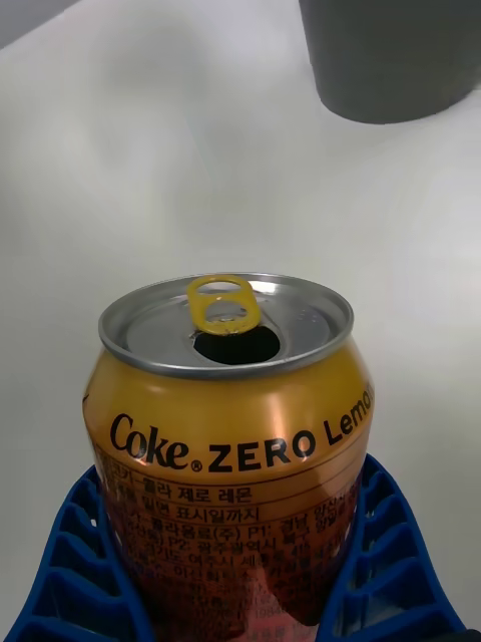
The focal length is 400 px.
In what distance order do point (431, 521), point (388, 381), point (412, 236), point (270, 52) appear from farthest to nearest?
point (270, 52) → point (412, 236) → point (388, 381) → point (431, 521)

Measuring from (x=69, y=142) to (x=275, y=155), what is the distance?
293mm

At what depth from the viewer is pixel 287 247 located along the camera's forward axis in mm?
336

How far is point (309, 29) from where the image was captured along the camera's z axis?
1.106 ft

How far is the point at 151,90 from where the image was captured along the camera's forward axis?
0.519m

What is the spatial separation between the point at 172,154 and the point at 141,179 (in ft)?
0.147

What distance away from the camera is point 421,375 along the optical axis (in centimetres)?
25.8

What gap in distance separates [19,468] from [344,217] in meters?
0.331

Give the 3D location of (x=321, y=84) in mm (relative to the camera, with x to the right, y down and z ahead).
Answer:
(81, -230, 374)

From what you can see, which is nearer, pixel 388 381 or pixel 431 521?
pixel 431 521

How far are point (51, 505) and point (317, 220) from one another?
305 mm

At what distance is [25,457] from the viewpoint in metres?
0.305

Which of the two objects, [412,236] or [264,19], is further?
[264,19]

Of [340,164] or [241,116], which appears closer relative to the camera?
[340,164]

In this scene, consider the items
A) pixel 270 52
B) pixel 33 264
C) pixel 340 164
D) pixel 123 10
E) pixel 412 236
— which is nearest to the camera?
pixel 412 236

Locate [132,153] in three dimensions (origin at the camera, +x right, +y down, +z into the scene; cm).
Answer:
(-12.2, -20.1, 46.2)

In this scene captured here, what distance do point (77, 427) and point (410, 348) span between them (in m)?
0.254

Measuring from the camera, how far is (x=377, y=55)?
305 millimetres

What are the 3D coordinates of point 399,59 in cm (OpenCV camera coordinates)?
(12.7, -20.6, 30.3)

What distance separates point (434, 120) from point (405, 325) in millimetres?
206

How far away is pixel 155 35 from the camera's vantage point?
586mm

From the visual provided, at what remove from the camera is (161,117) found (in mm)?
482

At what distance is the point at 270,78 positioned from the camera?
45.4 centimetres
